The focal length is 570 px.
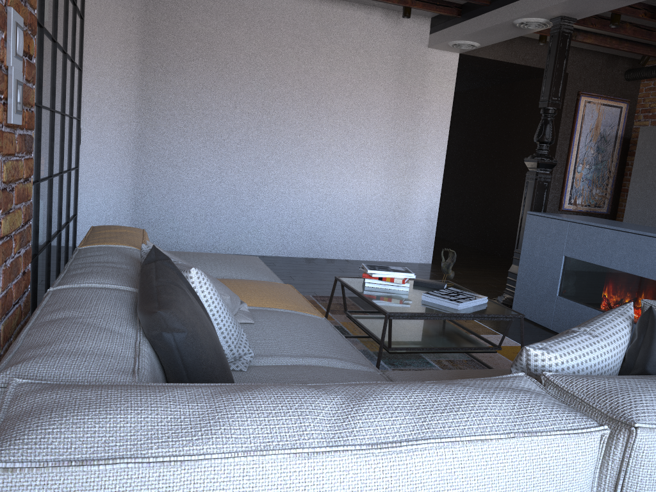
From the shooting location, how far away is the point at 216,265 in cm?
335

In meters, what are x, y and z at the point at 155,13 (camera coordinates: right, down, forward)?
(-1.63, -2.24, 5.39)

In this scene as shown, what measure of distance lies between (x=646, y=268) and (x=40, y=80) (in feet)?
11.6

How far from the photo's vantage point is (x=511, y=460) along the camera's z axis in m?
0.96

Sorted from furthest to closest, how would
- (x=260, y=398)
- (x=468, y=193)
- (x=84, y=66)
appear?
1. (x=468, y=193)
2. (x=84, y=66)
3. (x=260, y=398)

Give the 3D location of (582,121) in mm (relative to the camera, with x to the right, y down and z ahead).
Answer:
(3119, -1575, 6975)

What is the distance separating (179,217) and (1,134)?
4.57m

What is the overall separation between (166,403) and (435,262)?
6159 mm

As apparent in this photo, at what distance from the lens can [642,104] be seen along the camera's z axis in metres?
7.16

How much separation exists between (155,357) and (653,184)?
625 cm

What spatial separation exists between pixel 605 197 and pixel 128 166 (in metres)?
5.78

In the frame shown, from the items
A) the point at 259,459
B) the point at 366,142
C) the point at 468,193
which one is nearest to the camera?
the point at 259,459

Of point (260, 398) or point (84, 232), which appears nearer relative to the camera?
point (260, 398)

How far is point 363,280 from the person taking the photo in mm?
3284

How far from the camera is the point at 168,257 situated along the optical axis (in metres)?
1.65

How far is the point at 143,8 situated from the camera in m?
5.35

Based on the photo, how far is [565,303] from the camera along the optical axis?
160 inches

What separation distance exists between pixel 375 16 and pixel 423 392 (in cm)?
569

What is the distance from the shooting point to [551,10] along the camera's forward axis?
4.47 m

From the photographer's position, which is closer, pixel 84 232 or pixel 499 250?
pixel 84 232

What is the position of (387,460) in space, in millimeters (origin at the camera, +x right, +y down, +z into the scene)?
(93, 332, 893)

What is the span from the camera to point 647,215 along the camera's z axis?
6.16 metres

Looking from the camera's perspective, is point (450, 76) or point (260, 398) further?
point (450, 76)
